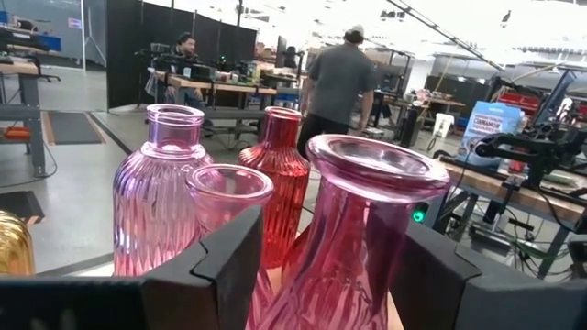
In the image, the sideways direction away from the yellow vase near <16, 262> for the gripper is right.
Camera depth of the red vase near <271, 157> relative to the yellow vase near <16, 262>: farther.
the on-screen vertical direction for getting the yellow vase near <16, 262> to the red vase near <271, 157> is up
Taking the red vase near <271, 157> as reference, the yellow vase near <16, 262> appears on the left side in the photo.
